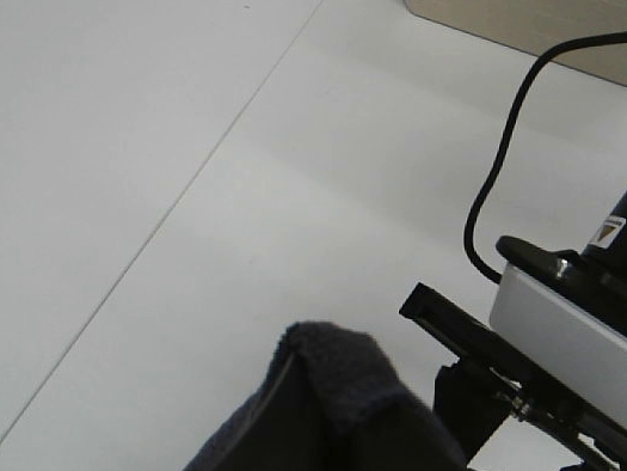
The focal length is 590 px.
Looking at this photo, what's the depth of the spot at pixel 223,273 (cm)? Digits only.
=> 64.2
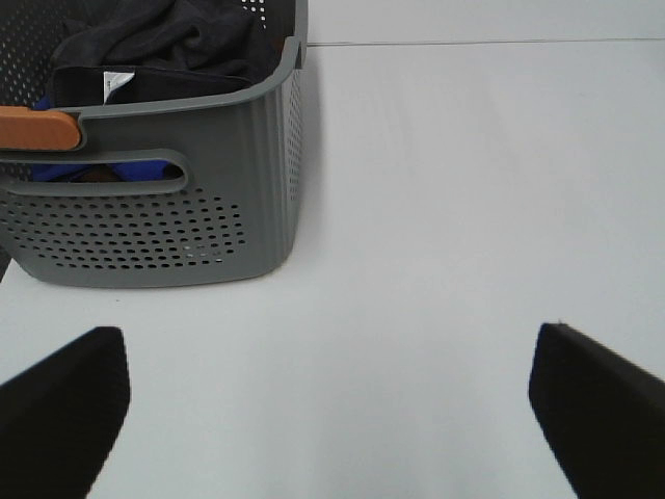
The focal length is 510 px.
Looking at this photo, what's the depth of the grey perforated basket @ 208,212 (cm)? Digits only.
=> 36.4
